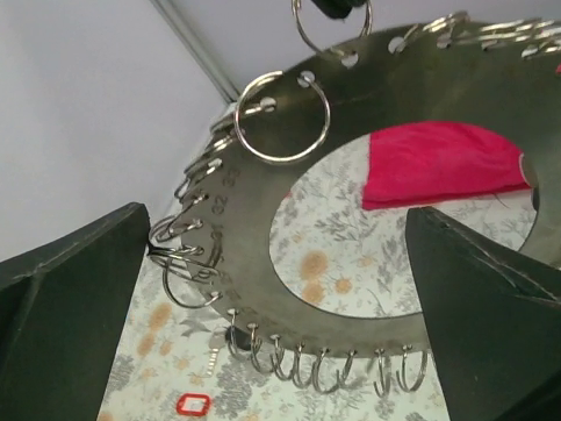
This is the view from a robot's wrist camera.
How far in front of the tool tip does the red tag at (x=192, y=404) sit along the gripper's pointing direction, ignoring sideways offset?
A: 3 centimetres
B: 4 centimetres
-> A
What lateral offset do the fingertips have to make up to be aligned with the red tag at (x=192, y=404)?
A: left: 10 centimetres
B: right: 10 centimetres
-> A
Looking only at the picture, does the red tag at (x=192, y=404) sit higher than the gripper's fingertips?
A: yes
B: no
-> B
